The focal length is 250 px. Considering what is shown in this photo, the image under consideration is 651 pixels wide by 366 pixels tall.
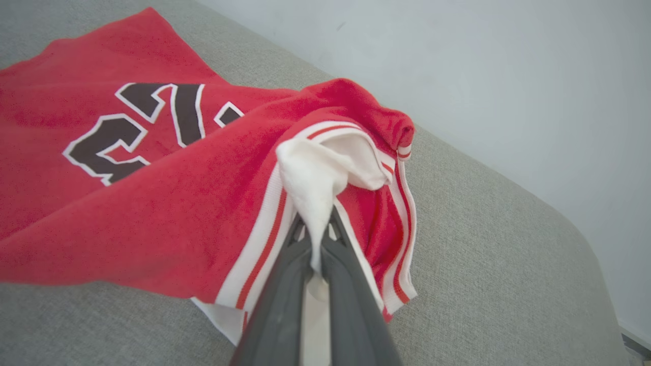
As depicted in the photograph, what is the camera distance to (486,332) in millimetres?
186

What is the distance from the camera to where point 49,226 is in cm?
9.5

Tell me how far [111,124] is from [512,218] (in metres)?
0.374

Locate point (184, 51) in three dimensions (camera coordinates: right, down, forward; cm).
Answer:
(-12.0, -12.8, 20.6)

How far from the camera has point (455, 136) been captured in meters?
0.483

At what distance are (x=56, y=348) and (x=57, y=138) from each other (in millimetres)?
113

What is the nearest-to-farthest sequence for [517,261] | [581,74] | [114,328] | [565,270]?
[114,328] → [517,261] → [565,270] → [581,74]

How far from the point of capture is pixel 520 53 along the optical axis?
360 mm

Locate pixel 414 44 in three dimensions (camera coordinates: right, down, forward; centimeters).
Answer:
(14.5, -26.1, 40.5)

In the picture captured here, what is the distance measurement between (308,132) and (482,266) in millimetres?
201

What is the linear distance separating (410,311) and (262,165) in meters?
0.141

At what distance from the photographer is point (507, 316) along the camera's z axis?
0.201 metres

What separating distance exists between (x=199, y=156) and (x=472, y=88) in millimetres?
462

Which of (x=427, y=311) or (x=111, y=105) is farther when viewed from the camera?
(x=427, y=311)

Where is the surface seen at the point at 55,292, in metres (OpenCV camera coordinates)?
(-0.142, 0.047, 0.122)

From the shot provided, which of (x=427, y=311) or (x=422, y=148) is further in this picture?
(x=422, y=148)

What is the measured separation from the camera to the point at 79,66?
160 mm

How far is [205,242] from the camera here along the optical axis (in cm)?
12.1

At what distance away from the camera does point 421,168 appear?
0.268 meters

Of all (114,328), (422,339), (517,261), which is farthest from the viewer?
(517,261)

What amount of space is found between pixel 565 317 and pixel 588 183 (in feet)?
1.218

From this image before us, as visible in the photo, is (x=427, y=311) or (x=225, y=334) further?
(x=427, y=311)

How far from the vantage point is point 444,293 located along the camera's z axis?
191 millimetres
